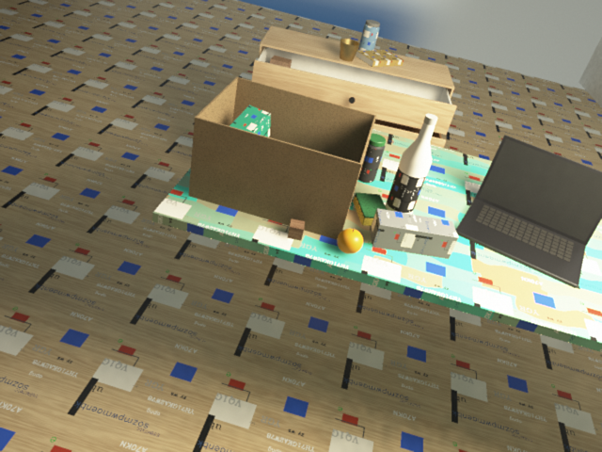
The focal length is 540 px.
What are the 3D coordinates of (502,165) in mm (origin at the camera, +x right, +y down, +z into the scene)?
(589, -177, 1565)

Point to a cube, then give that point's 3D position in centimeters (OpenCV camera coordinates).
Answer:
(295, 229), at (-1.2, 0.8, 128.6)

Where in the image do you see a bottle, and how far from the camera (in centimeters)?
(412, 170), 134.7 centimeters

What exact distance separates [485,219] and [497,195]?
11.2 cm

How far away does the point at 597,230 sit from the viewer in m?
1.62

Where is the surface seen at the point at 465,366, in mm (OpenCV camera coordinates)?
(625, 536, 2043)

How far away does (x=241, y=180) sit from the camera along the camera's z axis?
1304 millimetres

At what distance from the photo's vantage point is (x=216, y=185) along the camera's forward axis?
1.33 metres

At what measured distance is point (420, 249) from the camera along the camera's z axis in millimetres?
1339

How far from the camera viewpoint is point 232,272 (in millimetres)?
2223

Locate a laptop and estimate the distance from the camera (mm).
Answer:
[536,210], 1551 mm

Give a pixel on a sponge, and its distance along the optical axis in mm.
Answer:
(368, 206), 1428 mm

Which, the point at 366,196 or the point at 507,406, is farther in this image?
the point at 507,406

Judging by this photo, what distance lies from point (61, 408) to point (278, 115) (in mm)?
1079

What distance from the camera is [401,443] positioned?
5.654 ft

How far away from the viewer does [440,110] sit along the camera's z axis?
2255 millimetres

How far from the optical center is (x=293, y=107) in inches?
58.66

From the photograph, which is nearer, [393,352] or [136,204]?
[393,352]

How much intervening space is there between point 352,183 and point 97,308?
46.07 inches

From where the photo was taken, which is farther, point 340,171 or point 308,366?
point 308,366

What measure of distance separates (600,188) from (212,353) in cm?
131.8
